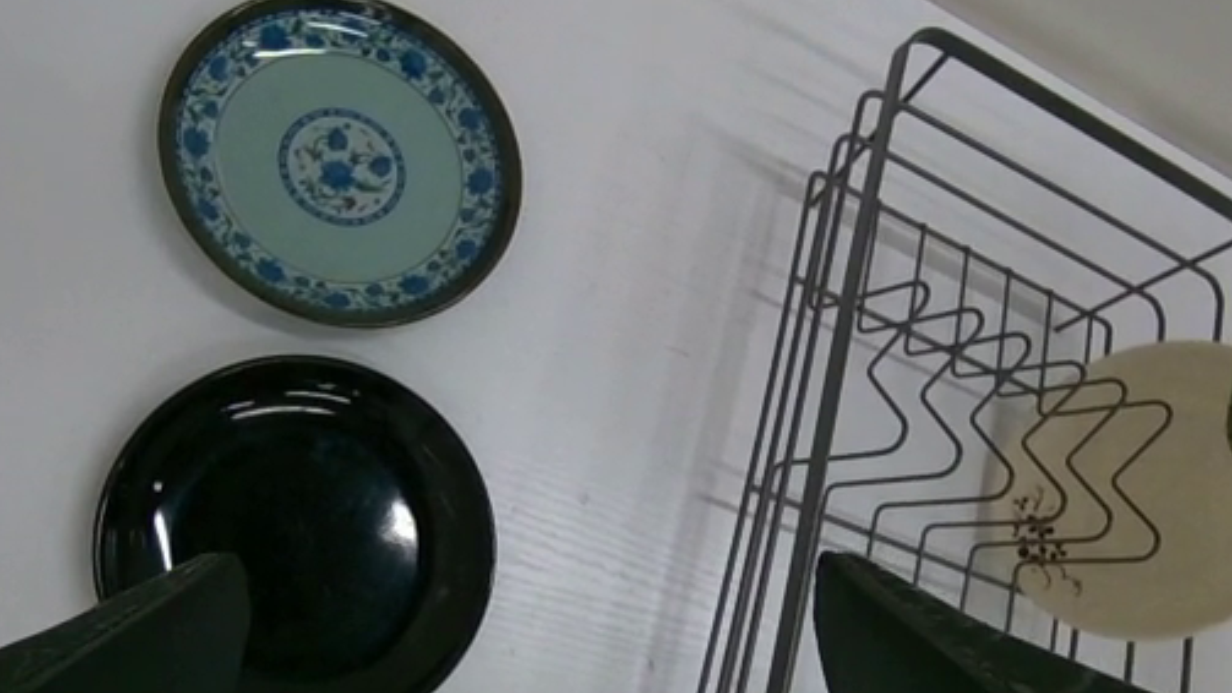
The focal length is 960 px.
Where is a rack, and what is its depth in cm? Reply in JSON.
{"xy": [848, 481], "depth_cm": 45.6}
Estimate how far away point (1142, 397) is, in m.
0.472
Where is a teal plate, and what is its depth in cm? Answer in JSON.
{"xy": [339, 157], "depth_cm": 41.0}
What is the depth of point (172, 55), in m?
0.394
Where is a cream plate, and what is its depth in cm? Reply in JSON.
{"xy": [1171, 486], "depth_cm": 44.5}
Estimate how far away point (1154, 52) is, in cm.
57.4
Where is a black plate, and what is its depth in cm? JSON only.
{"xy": [300, 535], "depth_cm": 37.8}
